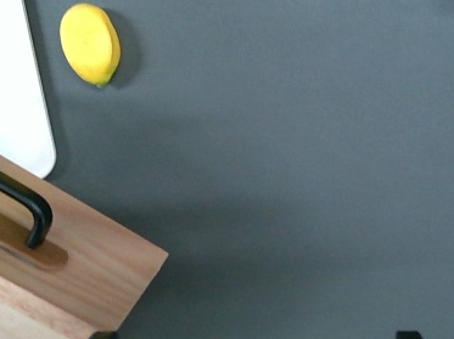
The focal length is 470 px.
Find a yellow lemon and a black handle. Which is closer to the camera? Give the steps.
Yellow lemon: pixel (88, 33), depth ≈ 49.5 cm
Black handle: pixel (39, 208), depth ≈ 28.8 cm
Compare the depths: 28.8 < 49.5
Closer: black handle
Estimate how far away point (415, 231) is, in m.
0.58
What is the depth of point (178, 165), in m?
0.56
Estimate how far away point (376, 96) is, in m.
0.55
